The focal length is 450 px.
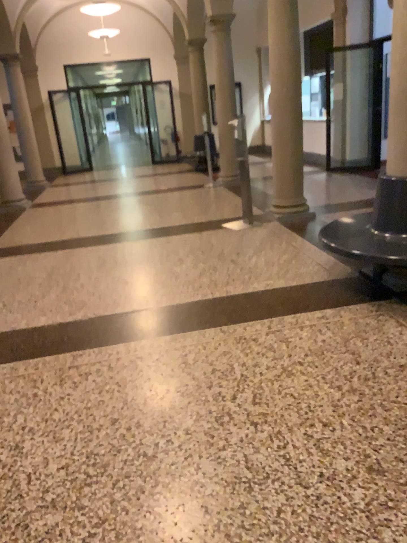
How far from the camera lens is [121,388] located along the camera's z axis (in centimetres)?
257

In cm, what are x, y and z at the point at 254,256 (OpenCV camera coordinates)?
(51, -9, 448)

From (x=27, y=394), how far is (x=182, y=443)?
104 cm

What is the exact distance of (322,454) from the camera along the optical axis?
1.96m

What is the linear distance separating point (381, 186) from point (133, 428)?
99.3 inches

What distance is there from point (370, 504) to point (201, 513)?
640 millimetres

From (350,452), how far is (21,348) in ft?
7.38

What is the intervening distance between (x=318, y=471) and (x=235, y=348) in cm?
109

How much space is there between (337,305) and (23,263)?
3.36 meters

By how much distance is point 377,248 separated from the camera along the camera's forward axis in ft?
10.5

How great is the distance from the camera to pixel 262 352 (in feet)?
9.16

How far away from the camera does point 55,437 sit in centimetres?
222

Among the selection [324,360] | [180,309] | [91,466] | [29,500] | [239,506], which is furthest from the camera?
[180,309]

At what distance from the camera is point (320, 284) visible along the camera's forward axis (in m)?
3.67

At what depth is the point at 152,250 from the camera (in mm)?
4992

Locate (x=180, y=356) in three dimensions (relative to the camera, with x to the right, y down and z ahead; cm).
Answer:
(-14, 57, 285)

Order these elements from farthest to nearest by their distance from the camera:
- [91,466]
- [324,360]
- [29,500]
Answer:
[324,360] > [91,466] > [29,500]

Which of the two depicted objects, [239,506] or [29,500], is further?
[29,500]

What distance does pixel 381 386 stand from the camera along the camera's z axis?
2357 millimetres

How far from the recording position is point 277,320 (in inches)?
125

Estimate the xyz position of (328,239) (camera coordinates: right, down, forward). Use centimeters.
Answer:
(98, -20, 352)

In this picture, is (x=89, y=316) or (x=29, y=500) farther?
(x=89, y=316)
